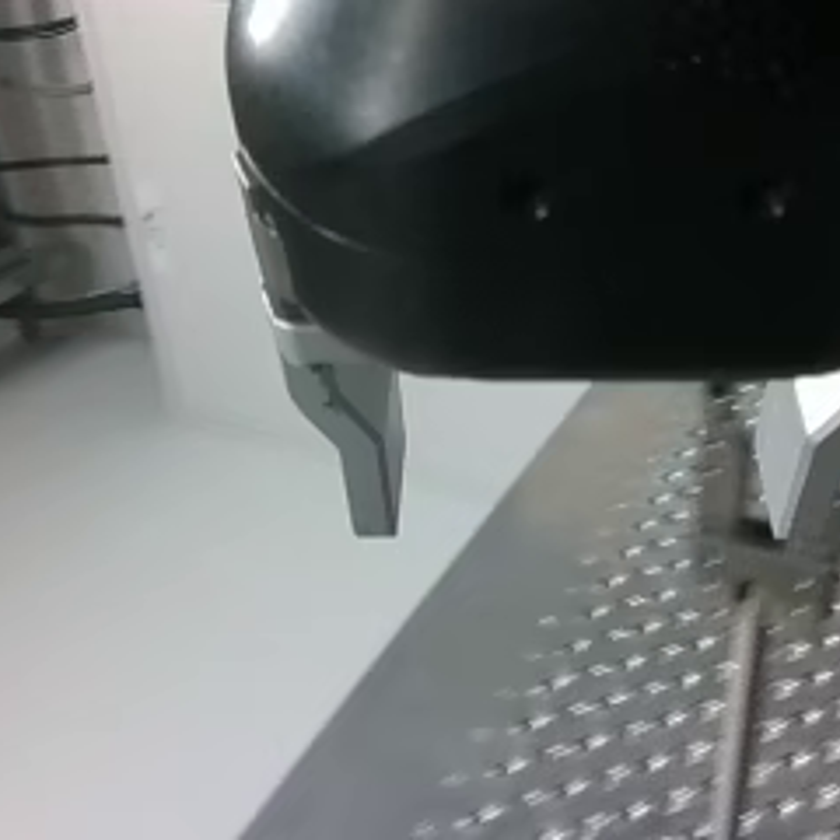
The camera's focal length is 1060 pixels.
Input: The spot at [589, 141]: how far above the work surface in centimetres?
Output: Its height is 24.0 cm.
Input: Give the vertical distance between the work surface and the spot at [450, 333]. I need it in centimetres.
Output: It's 22.3 cm up.
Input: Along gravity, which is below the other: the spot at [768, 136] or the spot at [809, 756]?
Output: It's the spot at [809, 756].
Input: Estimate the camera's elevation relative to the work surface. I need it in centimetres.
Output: The camera is at 26.2 cm.
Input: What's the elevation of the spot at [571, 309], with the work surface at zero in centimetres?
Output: Its height is 22.5 cm.
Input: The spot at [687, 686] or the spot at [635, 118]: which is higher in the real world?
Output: It's the spot at [635, 118].
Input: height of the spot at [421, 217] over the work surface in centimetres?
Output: Its height is 23.4 cm.
